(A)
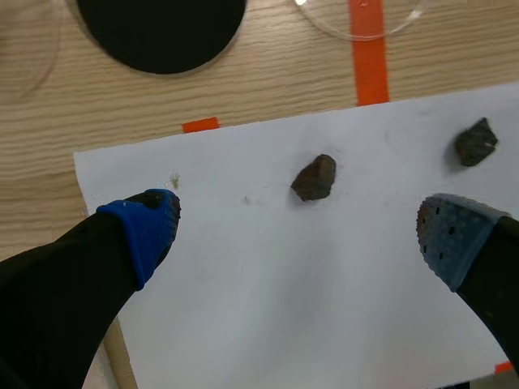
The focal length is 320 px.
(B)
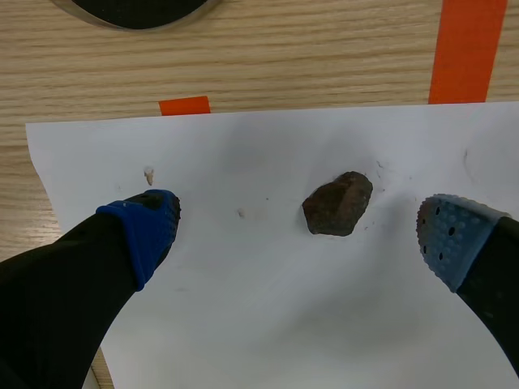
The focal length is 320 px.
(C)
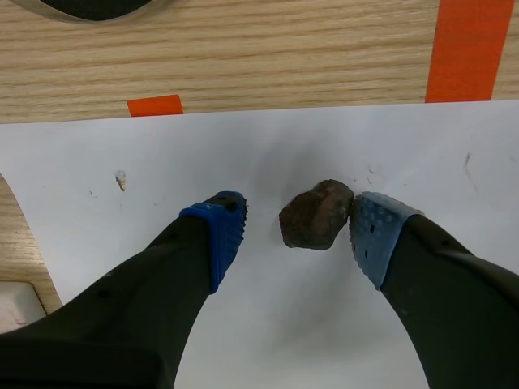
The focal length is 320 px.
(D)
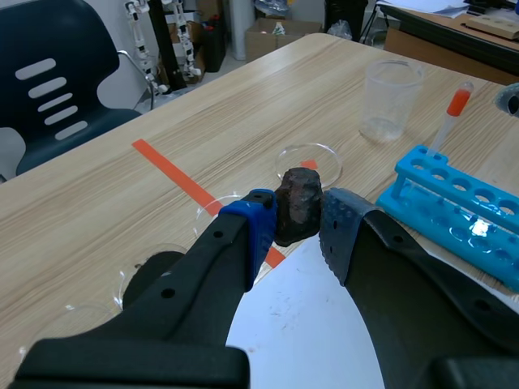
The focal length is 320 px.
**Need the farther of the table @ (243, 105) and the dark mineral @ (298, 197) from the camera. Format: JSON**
{"answer": "table"}

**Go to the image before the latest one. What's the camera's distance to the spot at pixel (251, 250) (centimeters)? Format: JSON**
{"answer_cm": 14.3}

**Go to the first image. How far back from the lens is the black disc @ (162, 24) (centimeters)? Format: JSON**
{"answer_cm": 16.5}

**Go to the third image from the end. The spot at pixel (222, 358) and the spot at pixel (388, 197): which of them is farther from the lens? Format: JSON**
{"answer": "spot at pixel (222, 358)"}

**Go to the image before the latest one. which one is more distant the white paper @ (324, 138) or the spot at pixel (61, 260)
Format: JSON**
{"answer": "spot at pixel (61, 260)"}

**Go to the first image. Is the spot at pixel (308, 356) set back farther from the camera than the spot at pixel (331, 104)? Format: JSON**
{"answer": true}

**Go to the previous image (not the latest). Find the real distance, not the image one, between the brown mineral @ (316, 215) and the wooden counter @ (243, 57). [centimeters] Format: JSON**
{"answer_cm": 6.1}

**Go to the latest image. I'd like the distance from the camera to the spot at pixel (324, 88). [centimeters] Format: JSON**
{"answer_cm": 58.4}

